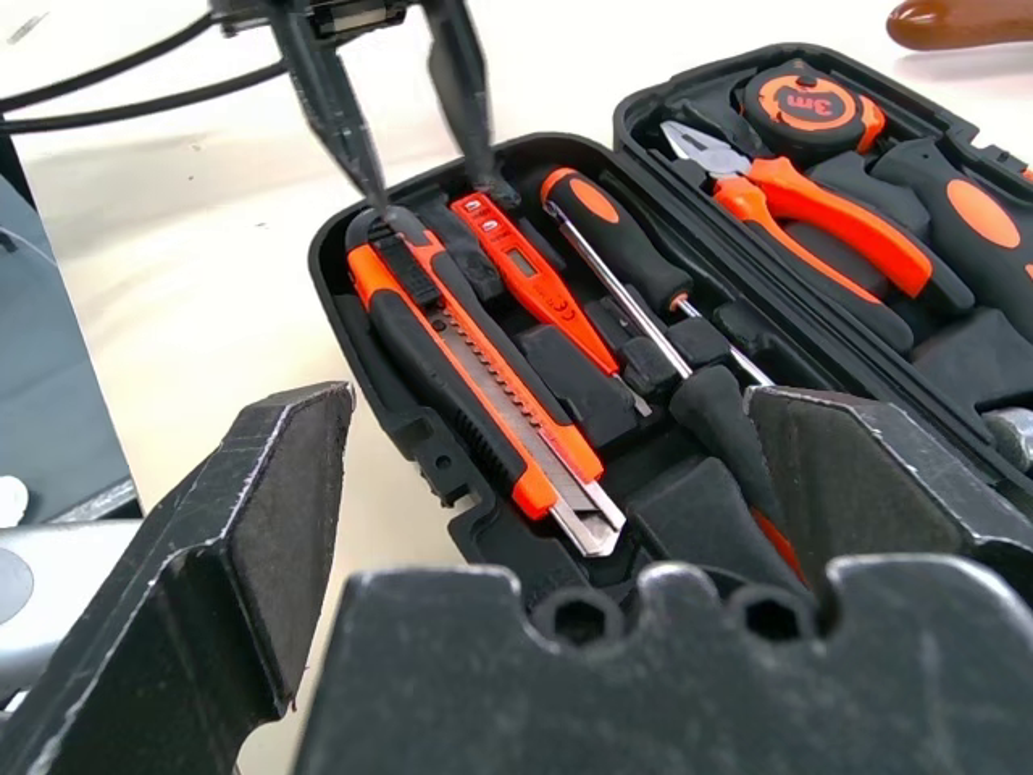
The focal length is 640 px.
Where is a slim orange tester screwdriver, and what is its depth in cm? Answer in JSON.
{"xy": [518, 273], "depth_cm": 24.8}
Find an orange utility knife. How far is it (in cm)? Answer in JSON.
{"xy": [470, 388], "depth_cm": 21.2}
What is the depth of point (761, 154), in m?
0.293
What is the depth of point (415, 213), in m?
0.264
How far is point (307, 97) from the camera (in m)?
0.196
